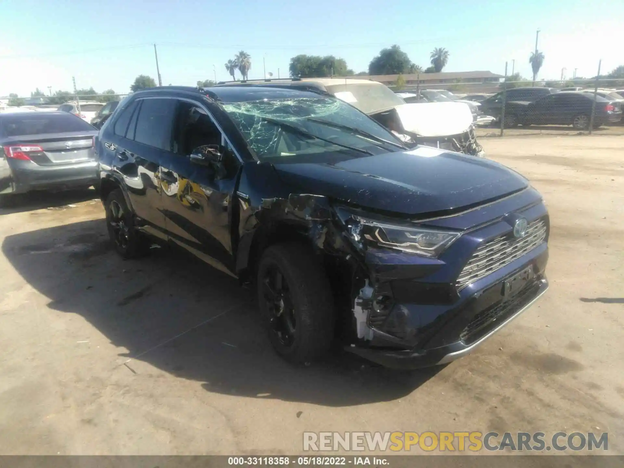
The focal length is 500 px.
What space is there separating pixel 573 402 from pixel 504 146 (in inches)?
517

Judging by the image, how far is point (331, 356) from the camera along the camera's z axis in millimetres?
3523

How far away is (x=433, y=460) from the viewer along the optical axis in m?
2.56

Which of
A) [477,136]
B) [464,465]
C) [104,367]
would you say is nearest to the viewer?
[464,465]

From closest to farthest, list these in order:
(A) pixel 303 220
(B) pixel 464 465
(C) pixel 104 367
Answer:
(B) pixel 464 465 < (A) pixel 303 220 < (C) pixel 104 367

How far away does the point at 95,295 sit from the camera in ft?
15.9

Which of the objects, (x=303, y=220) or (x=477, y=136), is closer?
(x=303, y=220)

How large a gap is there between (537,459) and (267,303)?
1841 mm

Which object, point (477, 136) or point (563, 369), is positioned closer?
point (563, 369)

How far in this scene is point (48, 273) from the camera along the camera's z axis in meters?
5.46

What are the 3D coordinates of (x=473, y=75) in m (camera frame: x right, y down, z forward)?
(22.88, -22.51, 70.81)

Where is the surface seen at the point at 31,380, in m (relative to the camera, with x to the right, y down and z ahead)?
(-1.94, 1.01, 3.45)

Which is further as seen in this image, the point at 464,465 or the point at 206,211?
the point at 206,211

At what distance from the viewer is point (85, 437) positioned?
9.35ft

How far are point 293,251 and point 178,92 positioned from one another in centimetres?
218

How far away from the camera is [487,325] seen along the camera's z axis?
2986 millimetres

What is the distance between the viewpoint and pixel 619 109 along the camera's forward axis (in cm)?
1789

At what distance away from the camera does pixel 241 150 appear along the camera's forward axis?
141 inches

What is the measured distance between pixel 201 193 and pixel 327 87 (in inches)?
206

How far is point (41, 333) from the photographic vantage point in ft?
13.5

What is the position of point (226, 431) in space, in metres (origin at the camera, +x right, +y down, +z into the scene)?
(-0.49, 1.12, 2.83)

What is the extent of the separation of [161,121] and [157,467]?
307 centimetres

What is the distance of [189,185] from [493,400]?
2700 millimetres
